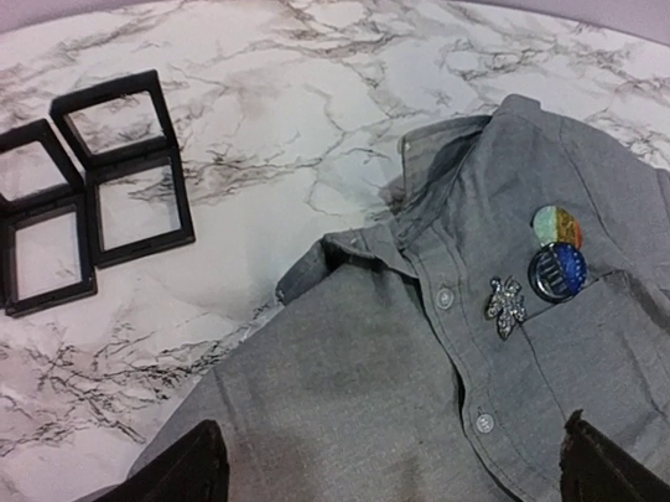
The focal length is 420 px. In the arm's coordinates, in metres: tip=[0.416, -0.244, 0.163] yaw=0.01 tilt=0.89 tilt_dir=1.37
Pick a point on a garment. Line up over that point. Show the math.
Garment: pixel (378, 412)
Where the gripper would land: (334, 431)
Error right in the image: about 0.023 m
Error up in the image: about 0.012 m
Image right, in the arm's axes = (cos(yaw), sin(yaw)) = (cos(0.01), sin(0.01)) = (1.000, 0.010)
Image up, in the arm's axes = (-sin(yaw), cos(yaw)) = (-0.010, 1.000)
Move = error right * image right + error up * image up = 0.023 * (1.000, 0.010) + 0.012 * (-0.010, 1.000) = (0.023, 0.012) m
Goal = tip + move = (0.416, -0.244) + (0.023, 0.012) = (0.439, -0.232) m
Length of the move = sqrt(0.023^2 + 0.012^2) = 0.026 m
Lined up already (within 0.02 m)? 0.026 >= 0.02, so no
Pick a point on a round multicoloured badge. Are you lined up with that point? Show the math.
Round multicoloured badge: pixel (554, 226)
Where the gripper would land: (334, 431)
Error right in the image: about 0.159 m
Error up in the image: about 0.141 m
Image right, in the arm's axes = (cos(yaw), sin(yaw)) = (cos(0.01), sin(0.01)) = (1.000, 0.010)
Image up, in the arm's axes = (-sin(yaw), cos(yaw)) = (-0.010, 1.000)
Move = error right * image right + error up * image up = 0.159 * (1.000, 0.010) + 0.141 * (-0.010, 1.000) = (0.158, 0.143) m
Goal = tip + move = (0.416, -0.244) + (0.158, 0.143) = (0.574, -0.101) m
Length of the move = sqrt(0.158^2 + 0.143^2) = 0.213 m
Lined up (within 0.02 m)? 0.213 >= 0.02, so no
